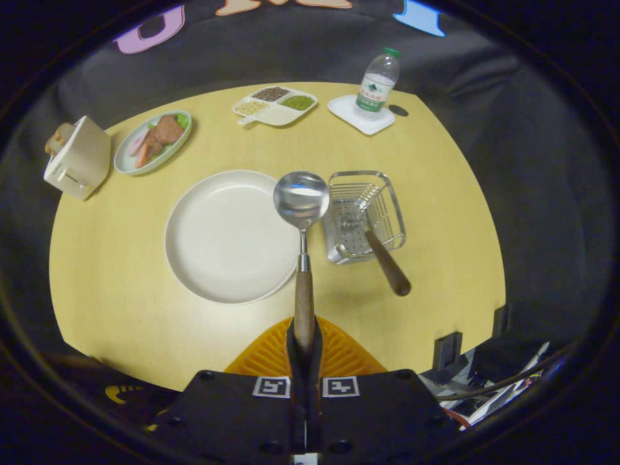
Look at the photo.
Check if point (330,261) is closer to camera than point (316,128). Return a boolean.
=> True
If you measured straight from point (396,258) to point (223,356) with a ruler, what would you get? No need to be exact. Reply in plain English.
=> They're about 0.31 meters apart.
Tell me the distance from the camera to point (280,101). No need to be exact. Reply in plain English.
=> Point (280,101) sits about 0.40 meters away.
